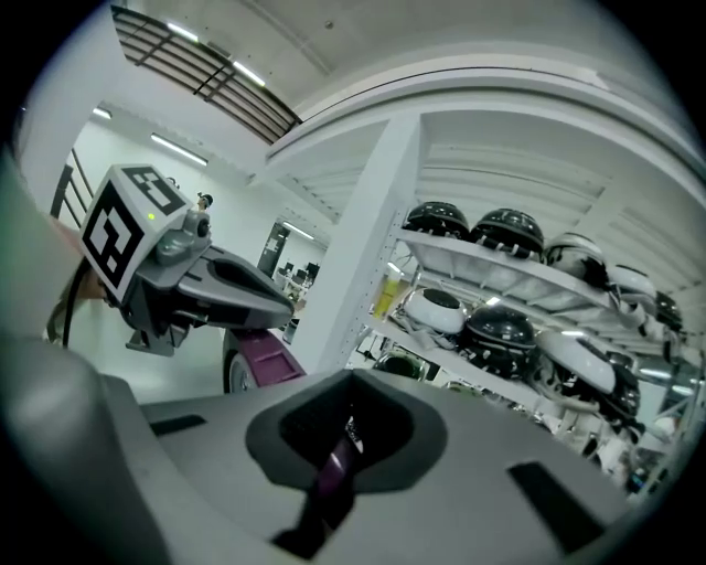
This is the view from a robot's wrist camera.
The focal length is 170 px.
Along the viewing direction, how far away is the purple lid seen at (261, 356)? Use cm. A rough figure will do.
Roughly 12 cm.

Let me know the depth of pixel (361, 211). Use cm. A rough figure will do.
I'd say 74 cm.

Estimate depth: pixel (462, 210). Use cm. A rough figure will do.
That's 178 cm.

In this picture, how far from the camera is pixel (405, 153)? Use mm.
It's 698 mm away.

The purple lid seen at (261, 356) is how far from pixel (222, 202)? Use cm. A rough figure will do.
Best guess: 430 cm.

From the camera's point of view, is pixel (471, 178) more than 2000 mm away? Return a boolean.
False

